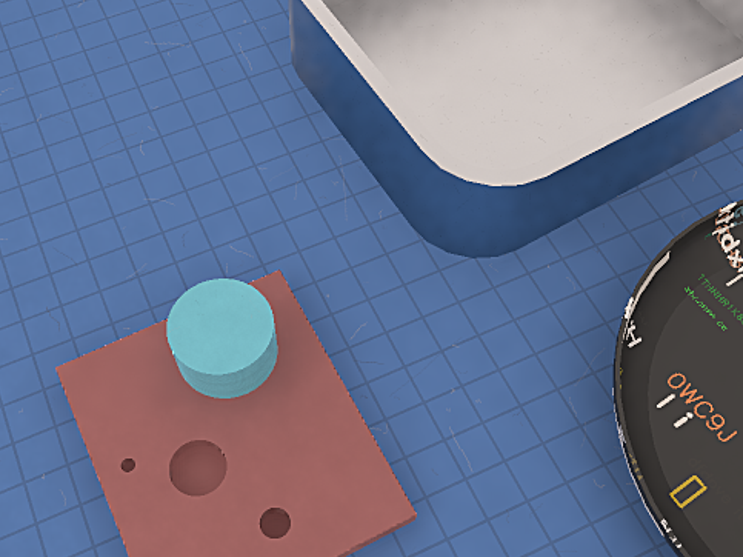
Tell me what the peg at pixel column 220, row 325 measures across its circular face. 47 millimeters
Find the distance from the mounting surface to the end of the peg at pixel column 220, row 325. 28 millimeters
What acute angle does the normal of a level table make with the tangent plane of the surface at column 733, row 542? 90 deg
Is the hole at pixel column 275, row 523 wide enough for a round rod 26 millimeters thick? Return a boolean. false
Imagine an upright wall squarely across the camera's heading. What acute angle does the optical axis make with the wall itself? 30 deg
